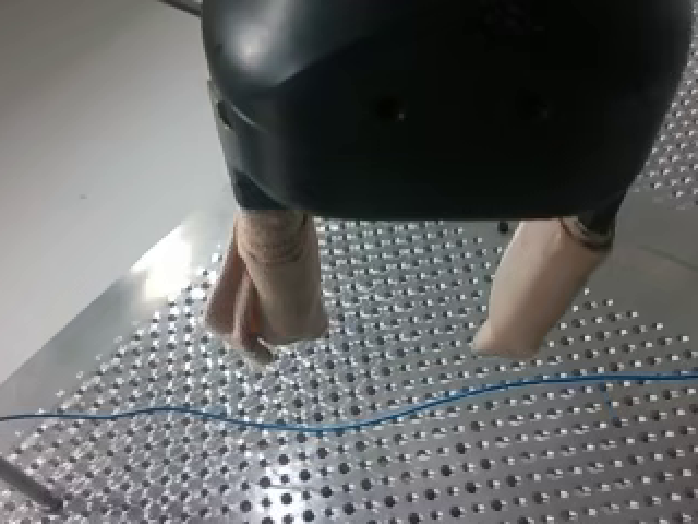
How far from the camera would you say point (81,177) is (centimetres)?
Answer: 169.7 cm.
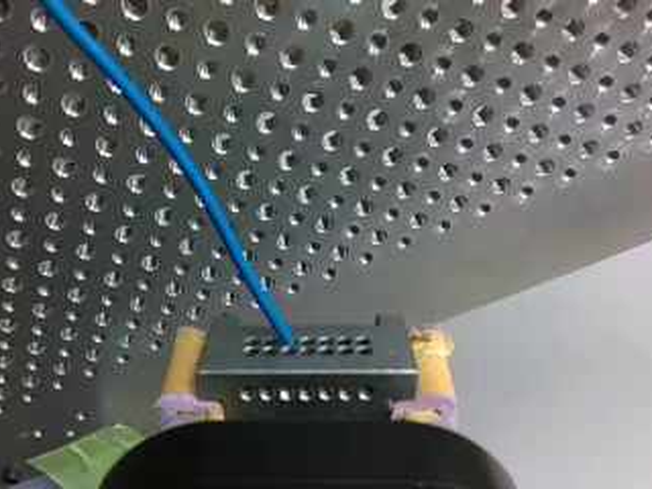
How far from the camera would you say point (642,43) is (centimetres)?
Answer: 25.0 cm.
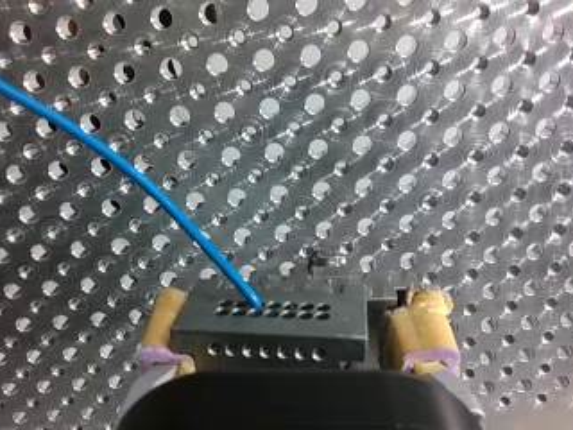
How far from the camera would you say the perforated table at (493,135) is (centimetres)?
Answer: 24.1 cm.
